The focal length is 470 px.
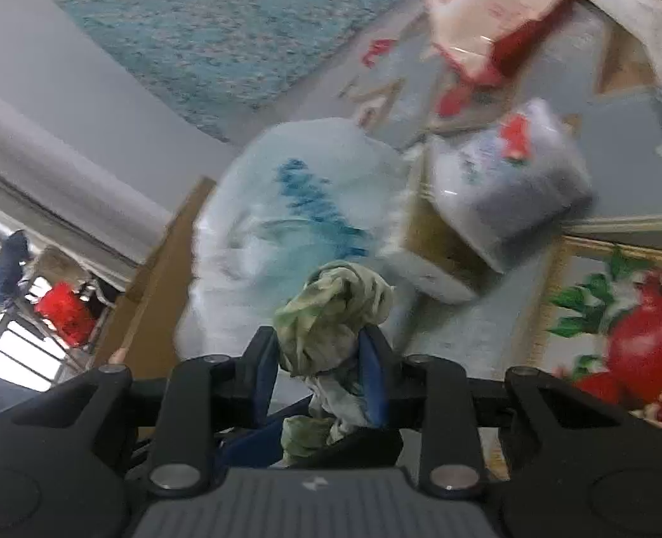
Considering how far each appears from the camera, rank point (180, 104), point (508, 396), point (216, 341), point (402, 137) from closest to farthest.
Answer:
point (508, 396) → point (216, 341) → point (402, 137) → point (180, 104)

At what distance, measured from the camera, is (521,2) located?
10.61 inches

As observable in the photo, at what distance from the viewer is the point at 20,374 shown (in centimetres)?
230.5

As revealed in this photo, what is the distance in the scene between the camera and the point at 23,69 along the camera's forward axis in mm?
1548

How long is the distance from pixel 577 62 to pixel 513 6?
2.63 inches

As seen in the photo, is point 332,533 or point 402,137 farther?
point 402,137

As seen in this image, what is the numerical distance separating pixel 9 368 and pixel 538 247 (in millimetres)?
2907

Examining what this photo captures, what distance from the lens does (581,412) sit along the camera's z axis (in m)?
0.08

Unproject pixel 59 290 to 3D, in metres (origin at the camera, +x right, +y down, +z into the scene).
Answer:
(-1.397, 0.133, 2.168)

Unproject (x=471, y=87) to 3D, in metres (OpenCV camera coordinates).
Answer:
(0.115, -0.145, 0.352)

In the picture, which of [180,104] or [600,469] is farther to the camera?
[180,104]

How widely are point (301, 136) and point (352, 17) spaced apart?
1600mm

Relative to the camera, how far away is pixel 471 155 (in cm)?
21.0

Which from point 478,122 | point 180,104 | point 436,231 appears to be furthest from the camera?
point 180,104

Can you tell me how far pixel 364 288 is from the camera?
0.14 meters

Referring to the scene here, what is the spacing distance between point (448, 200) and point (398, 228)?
0.115ft

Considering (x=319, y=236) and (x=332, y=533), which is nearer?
(x=332, y=533)

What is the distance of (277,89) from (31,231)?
3.991 feet

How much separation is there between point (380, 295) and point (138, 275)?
24.14 inches

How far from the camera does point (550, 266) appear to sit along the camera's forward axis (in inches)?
7.81

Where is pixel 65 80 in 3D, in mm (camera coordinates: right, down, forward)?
(-1128, -786, 1674)

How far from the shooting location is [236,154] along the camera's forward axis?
2153 mm

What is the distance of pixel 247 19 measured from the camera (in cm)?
171.2
